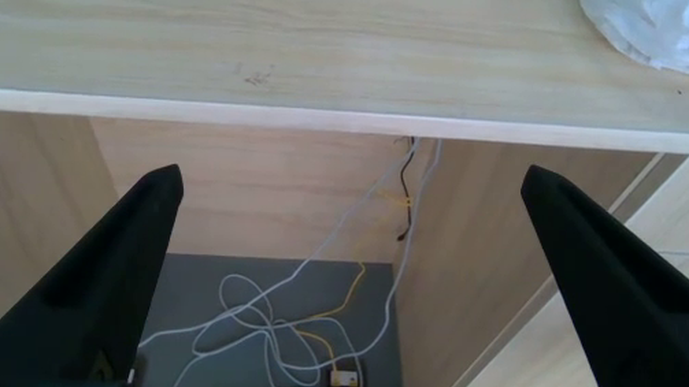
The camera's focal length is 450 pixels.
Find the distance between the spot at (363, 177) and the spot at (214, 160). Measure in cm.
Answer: 32.6 cm
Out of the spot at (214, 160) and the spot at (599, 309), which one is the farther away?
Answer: the spot at (214, 160)
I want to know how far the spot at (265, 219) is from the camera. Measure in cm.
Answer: 111.5 cm
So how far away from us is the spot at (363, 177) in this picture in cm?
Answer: 101.1 cm
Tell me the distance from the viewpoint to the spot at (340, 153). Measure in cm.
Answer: 96.2 cm
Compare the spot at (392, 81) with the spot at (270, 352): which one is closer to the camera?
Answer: the spot at (392, 81)
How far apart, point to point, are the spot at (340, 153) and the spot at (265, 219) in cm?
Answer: 28.4 cm
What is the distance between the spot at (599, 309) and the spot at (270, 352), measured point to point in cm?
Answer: 111.5 cm
